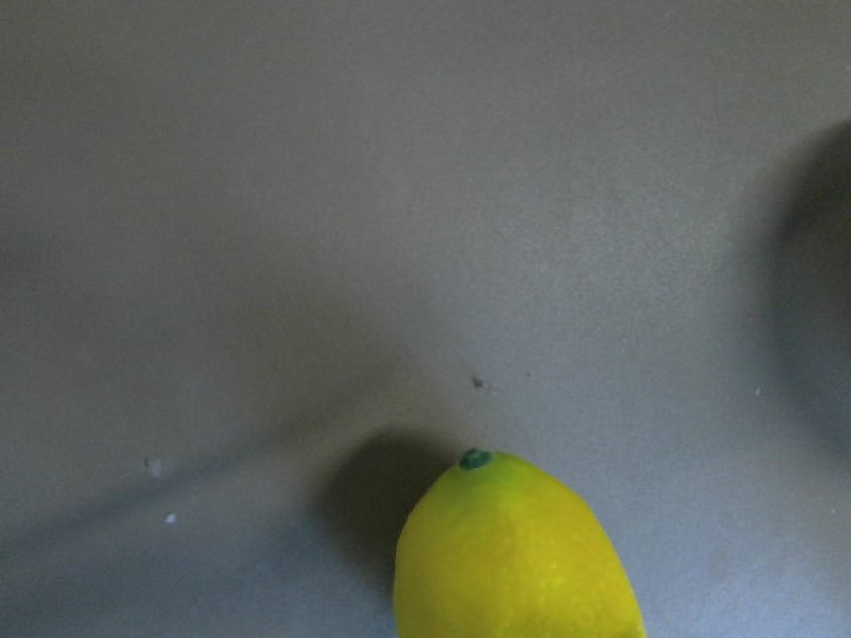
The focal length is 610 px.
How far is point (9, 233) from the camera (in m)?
0.154
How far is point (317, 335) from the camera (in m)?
0.175
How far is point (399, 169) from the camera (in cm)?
17.6
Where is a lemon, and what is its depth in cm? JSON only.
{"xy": [507, 557], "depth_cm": 13.8}
